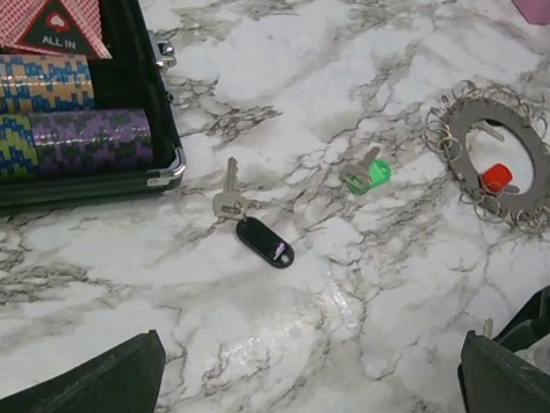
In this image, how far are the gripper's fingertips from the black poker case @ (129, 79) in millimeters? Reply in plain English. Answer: From the fingertips, the distance to the black poker case comes to 296 mm.
